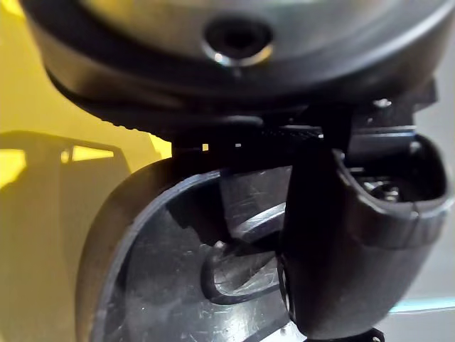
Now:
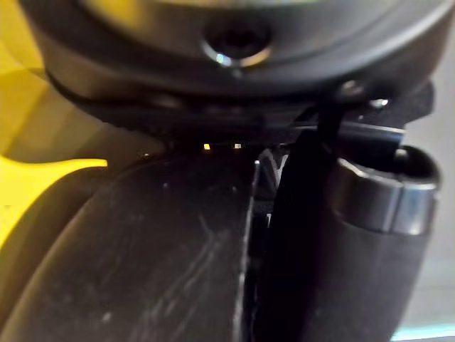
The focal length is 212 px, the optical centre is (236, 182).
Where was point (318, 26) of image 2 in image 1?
on the gripper
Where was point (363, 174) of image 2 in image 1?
moved
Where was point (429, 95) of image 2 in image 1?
on the gripper
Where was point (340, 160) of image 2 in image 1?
on the gripper
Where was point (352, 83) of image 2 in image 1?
on the gripper
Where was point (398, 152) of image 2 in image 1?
on the gripper
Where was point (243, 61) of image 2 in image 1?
moved
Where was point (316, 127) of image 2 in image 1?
on the gripper
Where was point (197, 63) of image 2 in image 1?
on the gripper
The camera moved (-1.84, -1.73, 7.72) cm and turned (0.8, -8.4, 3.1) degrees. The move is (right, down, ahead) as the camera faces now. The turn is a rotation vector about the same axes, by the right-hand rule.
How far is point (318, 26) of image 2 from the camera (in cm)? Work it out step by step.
Same point in image 1: it moves with the camera, so can't triangulate
Estimated depth ≈ 4.1 cm
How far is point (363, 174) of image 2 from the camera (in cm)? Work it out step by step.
Same point in image 1: it moved, so can't triangulate
Estimated depth ≈ 4.6 cm
